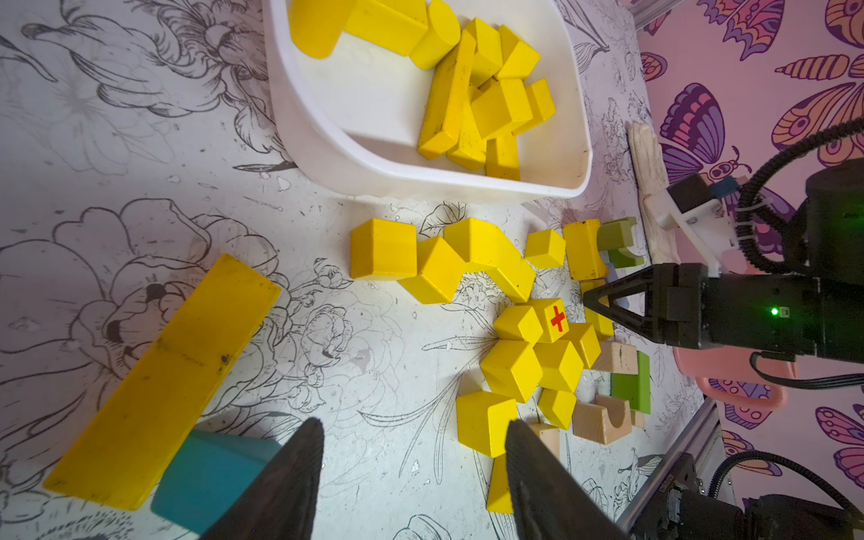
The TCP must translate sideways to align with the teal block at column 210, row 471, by 8 centimetres left.
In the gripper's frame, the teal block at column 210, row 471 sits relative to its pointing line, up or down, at 4 centimetres down.
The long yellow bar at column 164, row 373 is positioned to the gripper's left.
